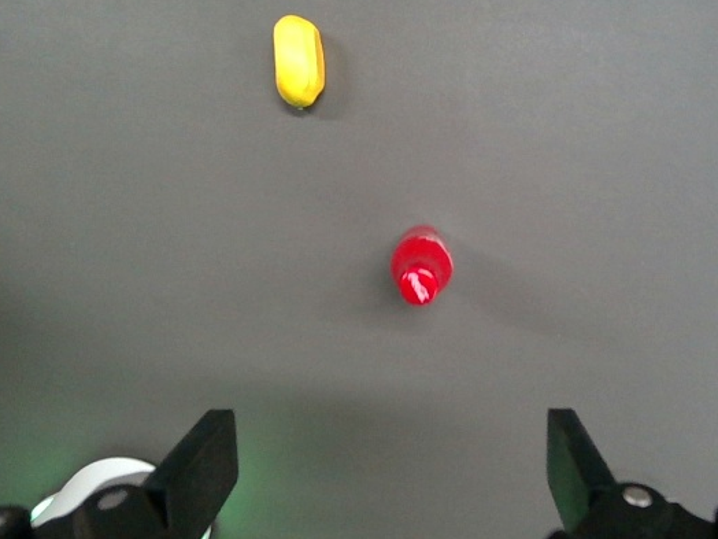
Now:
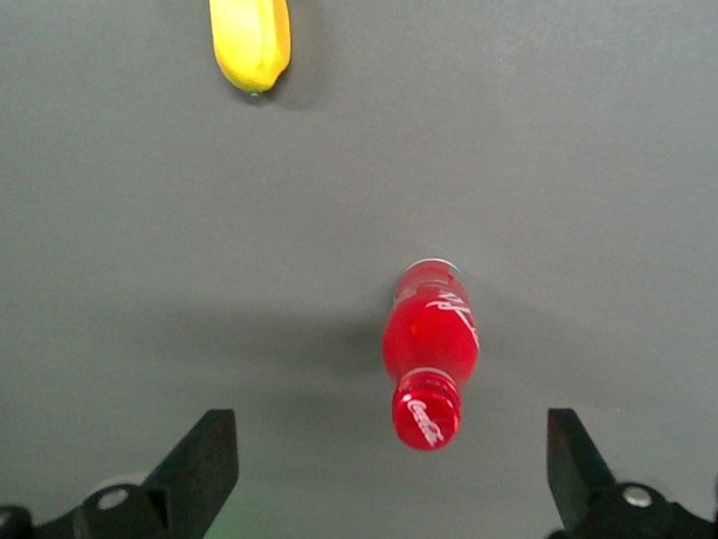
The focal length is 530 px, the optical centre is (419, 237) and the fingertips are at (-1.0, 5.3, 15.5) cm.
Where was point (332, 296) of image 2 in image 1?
[351, 252]
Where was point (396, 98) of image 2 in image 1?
[397, 111]
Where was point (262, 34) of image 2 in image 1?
[308, 68]
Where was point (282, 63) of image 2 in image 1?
[320, 88]
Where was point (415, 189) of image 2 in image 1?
[410, 175]
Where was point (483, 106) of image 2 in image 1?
[457, 117]
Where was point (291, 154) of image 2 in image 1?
[323, 150]
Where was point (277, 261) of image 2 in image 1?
[312, 227]
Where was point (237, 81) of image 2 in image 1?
[290, 100]
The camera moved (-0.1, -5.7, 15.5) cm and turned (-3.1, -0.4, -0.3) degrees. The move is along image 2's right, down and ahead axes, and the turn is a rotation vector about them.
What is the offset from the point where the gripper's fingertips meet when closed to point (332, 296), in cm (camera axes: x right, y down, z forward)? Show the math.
Same point in image 1: (351, 252)
Lens distortion: small
Without the rotation = (351, 252) rotated by (3.1, 0.4, 0.3) degrees = (355, 223)
Shift in y = 223 - 296 = -73 px
Pixels from centre = 223 - 237 = -14 px
Depth = (focal length * move down - pixels from centre * move ahead) / shift = (530 * (-5.7) - (-14) * 15.5) / (-73) = (-3021 - (-217)) / (-73) = -2804 / (-73) = 38.4 cm
Right of the camera = (x - centre x) * depth / focal length = (332 - 419) * 38.4 / 530 = -6.3 cm
Down from the camera = (y - centre y) * depth / focal length = (296 - 237) * 38.4 / 530 = 4.3 cm
From the fingertips = (right, down, depth) - fingertips = (-6.3, 4.3, 38.4) - (-1.0, 5.3, 15.5) = (-5.3, -1.0, 22.9) cm
Between the fingers? no
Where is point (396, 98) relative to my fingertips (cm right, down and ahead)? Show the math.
Same point in image 1: (397, 111)
Lens distortion: small, but the point shifts too little to triangulate reliably
Depth by eye ≈ 36.3 cm
Right of the camera = (x - centre x) * depth / focal length = (396 - 419) * 36.3 / 530 = -1.6 cm
Down from the camera = (y - centre y) * depth / focal length = (98 - 237) * 36.3 / 530 = -9.5 cm
From the fingertips = (right, down, depth) - fingertips = (-1.6, -9.5, 36.3) - (-1.0, 5.3, 15.5) = (-0.6, -14.8, 20.8) cm
Between the fingers? no
